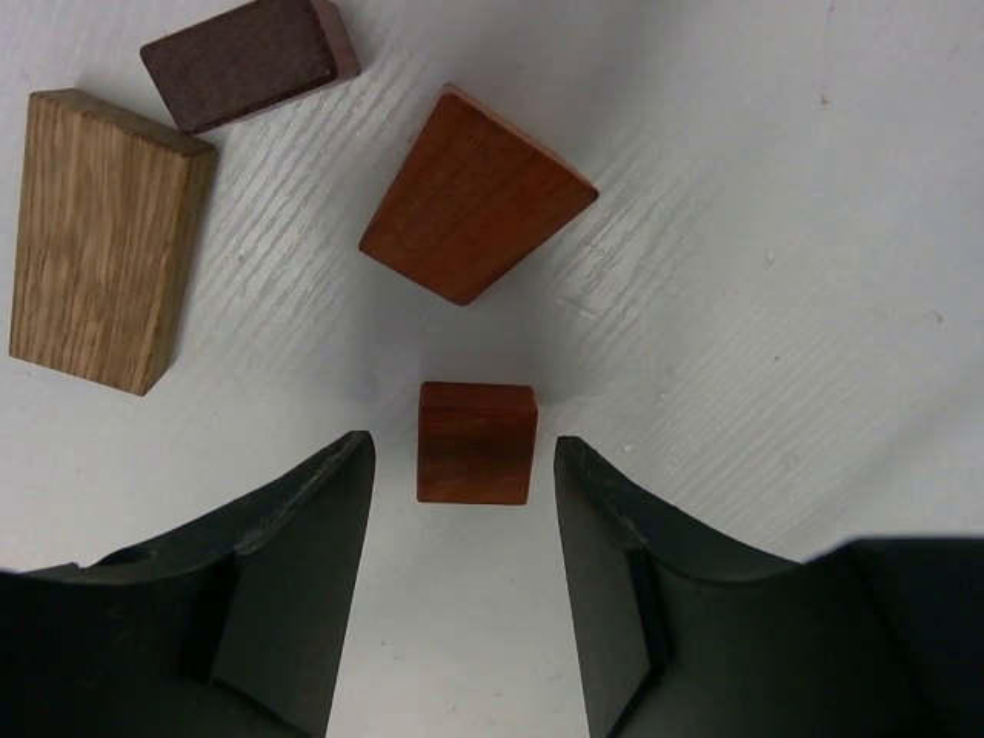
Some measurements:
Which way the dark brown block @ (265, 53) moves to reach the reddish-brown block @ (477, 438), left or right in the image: right.
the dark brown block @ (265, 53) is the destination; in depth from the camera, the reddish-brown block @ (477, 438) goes closer
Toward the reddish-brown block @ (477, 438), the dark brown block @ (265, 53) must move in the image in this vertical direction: down.
